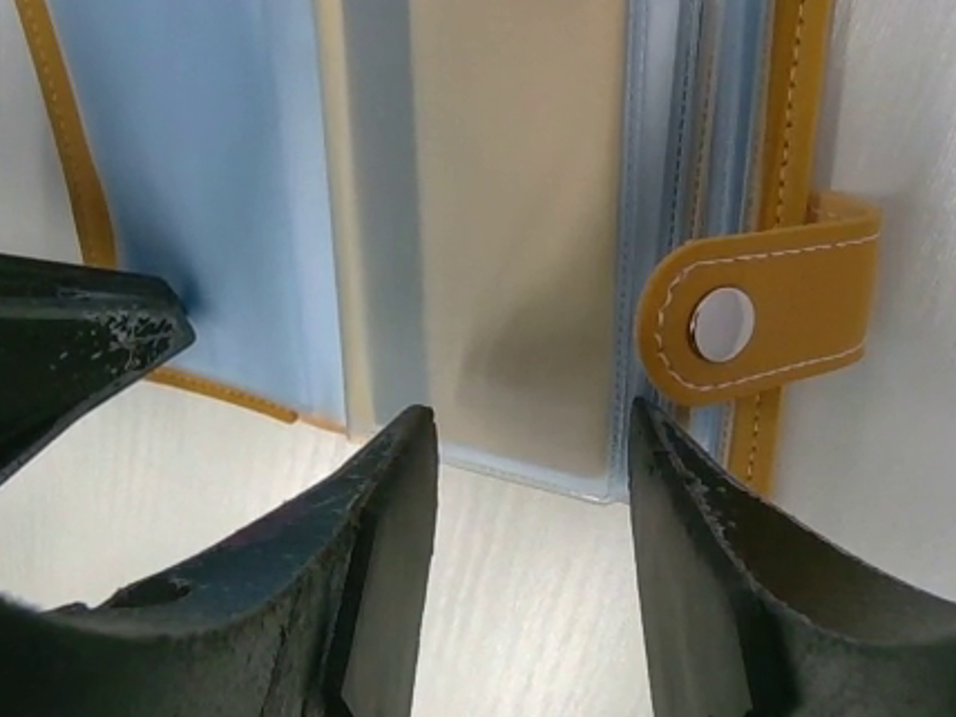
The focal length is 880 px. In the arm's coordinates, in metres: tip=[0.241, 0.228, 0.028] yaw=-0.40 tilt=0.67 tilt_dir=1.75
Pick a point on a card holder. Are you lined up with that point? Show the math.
Card holder: at (459, 157)
Going straight down, the gripper lands at: (548, 408)
Error right in the picture ~ -0.015 m
Error up in the picture ~ 0.044 m
Picture right, in the arm's axes = (cos(yaw), sin(yaw)) = (cos(-0.40), sin(-0.40)) = (0.921, -0.389)
Picture up, in the arm's axes = (-sin(yaw), cos(yaw)) = (0.389, 0.921)
Move = error right * picture right + error up * picture up = -0.015 * (0.921, -0.389) + 0.044 * (0.389, 0.921) = (0.003, 0.046) m
Target = tip + move = (0.241, 0.228) + (0.003, 0.046) = (0.244, 0.274) m
Distance to move = sqrt(0.003**2 + 0.046**2) = 0.046 m
Lined up (within 0.02 m)? 0.046 >= 0.02, so no
